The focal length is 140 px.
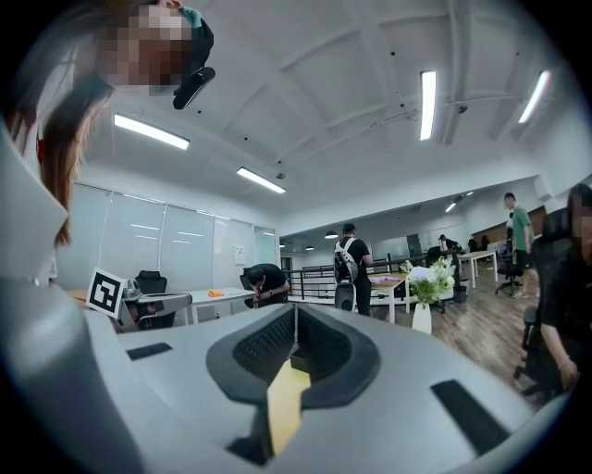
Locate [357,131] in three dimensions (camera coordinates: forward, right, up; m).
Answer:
(1.659, 0.886, 1.514)

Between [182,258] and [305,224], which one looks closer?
[182,258]

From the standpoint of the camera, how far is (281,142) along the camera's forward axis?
2613mm

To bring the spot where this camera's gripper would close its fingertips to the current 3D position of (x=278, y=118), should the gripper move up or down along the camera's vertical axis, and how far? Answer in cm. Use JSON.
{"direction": "up", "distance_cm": 218.6}

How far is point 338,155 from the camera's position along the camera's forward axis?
3042 mm

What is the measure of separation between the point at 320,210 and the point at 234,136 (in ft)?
8.75

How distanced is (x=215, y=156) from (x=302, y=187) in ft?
8.20

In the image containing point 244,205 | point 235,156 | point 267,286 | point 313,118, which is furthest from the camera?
point 244,205

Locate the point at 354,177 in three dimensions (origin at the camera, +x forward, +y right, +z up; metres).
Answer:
(3.199, 1.457, 1.470)

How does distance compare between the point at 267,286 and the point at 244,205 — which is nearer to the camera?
the point at 267,286

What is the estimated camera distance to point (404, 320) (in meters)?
1.67

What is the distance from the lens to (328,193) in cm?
355.5

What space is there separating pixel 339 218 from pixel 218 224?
9.383 ft

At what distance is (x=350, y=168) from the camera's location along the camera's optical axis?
10.756 feet

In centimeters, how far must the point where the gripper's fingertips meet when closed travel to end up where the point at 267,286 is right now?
172.6

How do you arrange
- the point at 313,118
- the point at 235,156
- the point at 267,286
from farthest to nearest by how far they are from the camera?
the point at 235,156
the point at 313,118
the point at 267,286

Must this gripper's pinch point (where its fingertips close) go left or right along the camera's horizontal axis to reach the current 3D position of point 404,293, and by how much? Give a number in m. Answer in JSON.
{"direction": "right", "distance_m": 2.300}

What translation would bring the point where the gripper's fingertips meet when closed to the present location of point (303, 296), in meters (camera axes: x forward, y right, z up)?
(3.538, 0.206, -1.616)

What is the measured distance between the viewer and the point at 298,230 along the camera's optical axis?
159.15 inches

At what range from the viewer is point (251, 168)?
3106 mm

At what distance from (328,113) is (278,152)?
1.35 metres

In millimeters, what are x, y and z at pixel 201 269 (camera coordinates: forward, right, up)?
(2410, -1888, -672)

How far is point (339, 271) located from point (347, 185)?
7.971ft

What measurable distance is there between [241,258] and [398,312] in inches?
136.85

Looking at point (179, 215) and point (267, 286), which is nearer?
point (267, 286)

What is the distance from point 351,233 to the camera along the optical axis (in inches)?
75.55

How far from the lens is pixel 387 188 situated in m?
2.74
